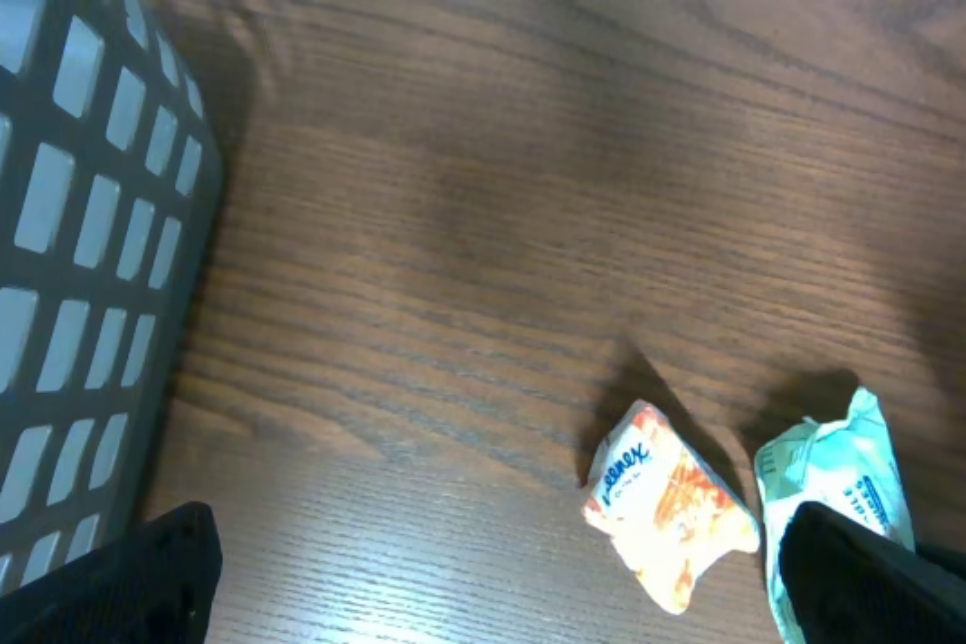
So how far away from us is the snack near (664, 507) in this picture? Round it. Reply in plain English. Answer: The snack near (664, 507) sits 8 inches from the camera.
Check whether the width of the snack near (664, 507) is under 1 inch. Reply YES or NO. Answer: NO
